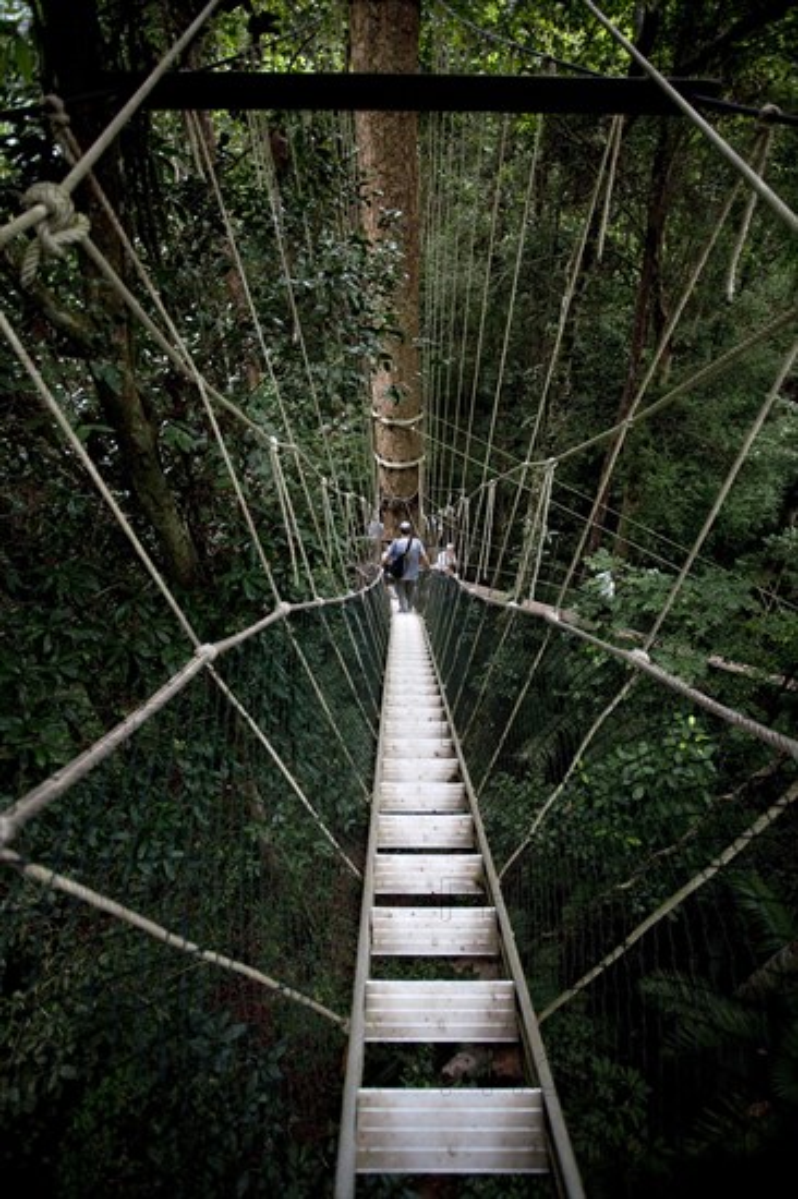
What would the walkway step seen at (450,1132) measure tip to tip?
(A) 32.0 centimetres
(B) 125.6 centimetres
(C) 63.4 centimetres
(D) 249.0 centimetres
A
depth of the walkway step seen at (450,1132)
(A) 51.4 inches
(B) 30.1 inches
A
